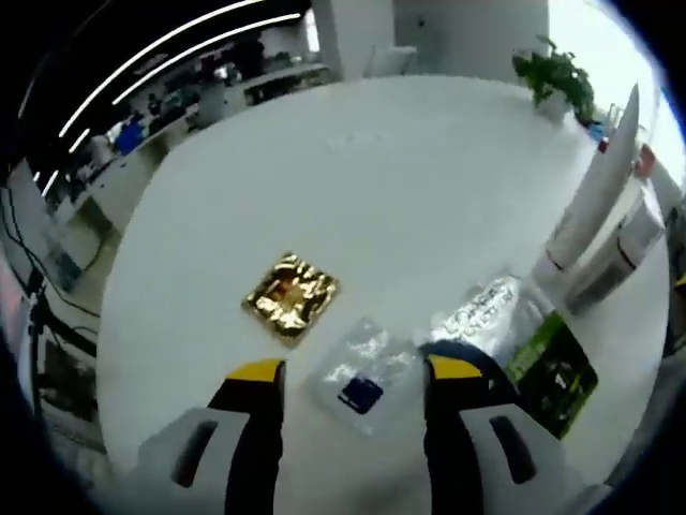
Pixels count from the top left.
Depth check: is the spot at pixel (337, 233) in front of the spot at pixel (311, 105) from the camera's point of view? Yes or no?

Yes

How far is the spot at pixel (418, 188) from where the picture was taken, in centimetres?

The depth is 23.7 centimeters.

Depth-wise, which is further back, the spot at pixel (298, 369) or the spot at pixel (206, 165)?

The farther one is the spot at pixel (206, 165).

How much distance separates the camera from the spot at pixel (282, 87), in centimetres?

The camera is 235.3 centimeters from the spot at pixel (282, 87).

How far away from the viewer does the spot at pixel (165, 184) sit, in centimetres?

Roughly 38.5 centimeters.

